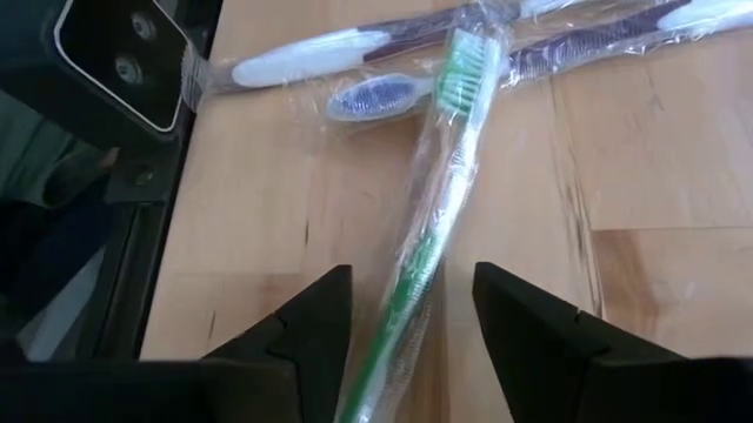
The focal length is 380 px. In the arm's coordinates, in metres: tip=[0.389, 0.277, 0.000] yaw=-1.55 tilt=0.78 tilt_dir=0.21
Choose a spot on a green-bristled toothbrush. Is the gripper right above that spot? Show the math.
Green-bristled toothbrush: pixel (434, 209)
Spot straight below the gripper: (420, 275)
Error right in the image ≈ 0.005 m
Error up in the image ≈ 0.019 m
Image right, in the arm's axes = (cos(yaw), sin(yaw)) = (cos(-1.55), sin(-1.55)) = (0.021, -1.000)
Image up, in the arm's axes = (-sin(yaw), cos(yaw)) = (1.000, 0.021)
Move = error right × image right + error up × image up = 0.005 × (0.021, -1.000) + 0.019 × (1.000, 0.021) = (0.019, -0.005) m
Goal = tip + move = (0.389, 0.277) + (0.019, -0.005) = (0.408, 0.272) m
Distance to move = √(0.019² + (-0.005)²) = 0.01965 m
Lined up (within 0.02 m)? 0.01965 < 0.02, so yes
